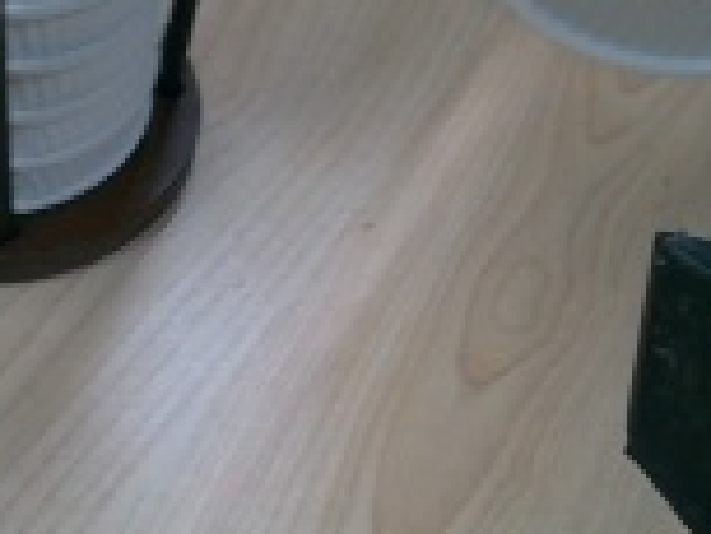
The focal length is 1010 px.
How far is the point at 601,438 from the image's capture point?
0.25 m

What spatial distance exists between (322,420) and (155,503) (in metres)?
0.04

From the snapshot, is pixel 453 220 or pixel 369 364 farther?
pixel 453 220

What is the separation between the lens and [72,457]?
207 millimetres

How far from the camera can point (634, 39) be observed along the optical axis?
21.1 centimetres

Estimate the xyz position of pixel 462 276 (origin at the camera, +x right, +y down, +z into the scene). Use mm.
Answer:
(26, 2, 265)

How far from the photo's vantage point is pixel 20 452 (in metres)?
0.20

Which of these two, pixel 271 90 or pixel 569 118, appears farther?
pixel 569 118

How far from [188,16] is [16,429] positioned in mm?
105

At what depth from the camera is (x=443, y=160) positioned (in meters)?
0.29

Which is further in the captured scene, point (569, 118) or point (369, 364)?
point (569, 118)

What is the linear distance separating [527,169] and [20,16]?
0.527 ft

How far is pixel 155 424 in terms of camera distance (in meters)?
0.22

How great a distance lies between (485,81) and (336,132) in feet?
0.18

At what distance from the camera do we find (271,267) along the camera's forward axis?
0.25m

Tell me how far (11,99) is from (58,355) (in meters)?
0.06

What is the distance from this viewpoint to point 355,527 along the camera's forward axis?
8.51 inches

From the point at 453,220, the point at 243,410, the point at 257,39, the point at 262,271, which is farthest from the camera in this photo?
the point at 257,39

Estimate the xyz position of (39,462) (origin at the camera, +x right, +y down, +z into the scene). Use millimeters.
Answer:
(-66, 41, 204)

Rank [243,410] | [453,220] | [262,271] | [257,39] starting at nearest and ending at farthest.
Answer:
1. [243,410]
2. [262,271]
3. [453,220]
4. [257,39]

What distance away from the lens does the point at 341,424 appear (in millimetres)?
229

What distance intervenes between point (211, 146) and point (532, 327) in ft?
0.31

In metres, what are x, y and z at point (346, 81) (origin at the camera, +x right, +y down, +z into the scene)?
(-0.004, -0.054, 0.297)
